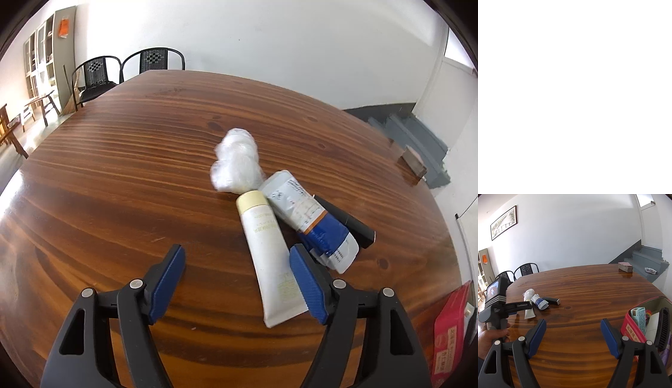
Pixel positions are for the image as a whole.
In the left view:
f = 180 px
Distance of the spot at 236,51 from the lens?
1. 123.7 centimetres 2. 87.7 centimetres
1

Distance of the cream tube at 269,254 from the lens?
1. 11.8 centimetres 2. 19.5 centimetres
1

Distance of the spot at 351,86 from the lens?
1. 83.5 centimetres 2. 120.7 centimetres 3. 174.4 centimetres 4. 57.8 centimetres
2

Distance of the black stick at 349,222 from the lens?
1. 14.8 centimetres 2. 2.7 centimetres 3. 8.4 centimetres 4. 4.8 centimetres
1

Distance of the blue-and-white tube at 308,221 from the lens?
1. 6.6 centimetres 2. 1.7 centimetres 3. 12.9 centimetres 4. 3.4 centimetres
3

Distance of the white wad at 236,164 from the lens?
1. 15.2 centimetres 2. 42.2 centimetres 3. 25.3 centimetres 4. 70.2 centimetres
1

